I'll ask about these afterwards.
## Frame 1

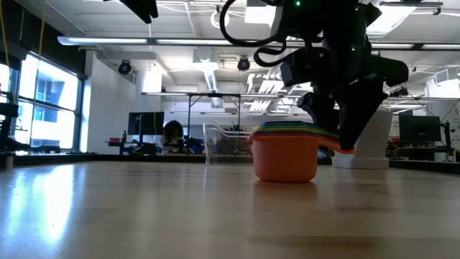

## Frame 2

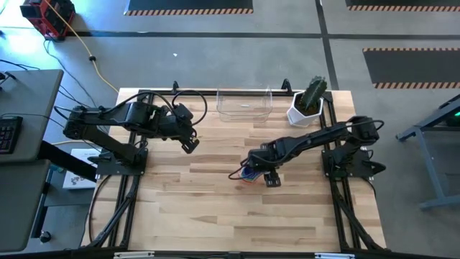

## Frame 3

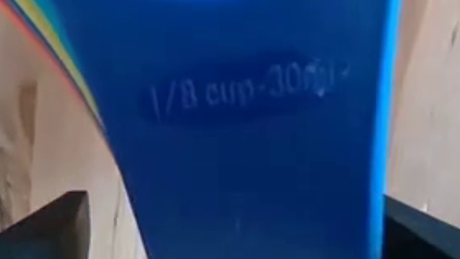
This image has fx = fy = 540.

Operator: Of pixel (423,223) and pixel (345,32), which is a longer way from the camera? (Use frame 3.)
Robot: Pixel (423,223), it's more distant.
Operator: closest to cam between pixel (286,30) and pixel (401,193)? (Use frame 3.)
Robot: The closer one is pixel (286,30).
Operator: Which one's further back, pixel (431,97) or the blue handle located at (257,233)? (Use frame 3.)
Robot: Pixel (431,97) is further.
